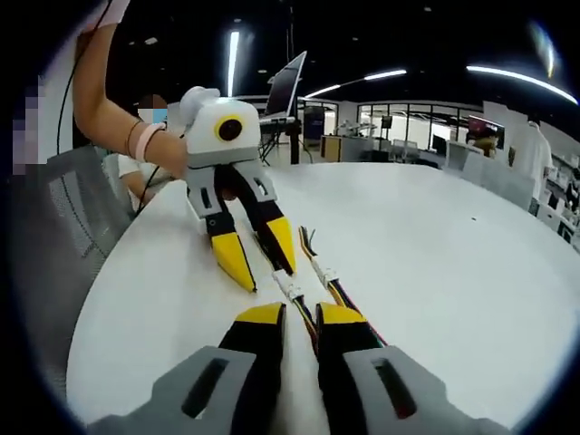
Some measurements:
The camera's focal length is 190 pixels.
From the camera's viewpoint, the closer of the point at (430,347) and the point at (188,225) is the point at (430,347).
The z-distance from the camera to the point at (169,138) is 0.191 metres.
A string stretched from the point at (260,319) to the point at (430,347) would measure 0.116 metres.
Going straight from the point at (179,324) to the point at (169,138) covers 0.217 metres.
Seen from the camera, the point at (247,80) lies at a depth of 4.062 metres.
The real-world distance between the point at (247,80) and the point at (188,225) is approximately 5.541 metres.
The distance between the lens and the point at (179,324) is 0.105 metres.
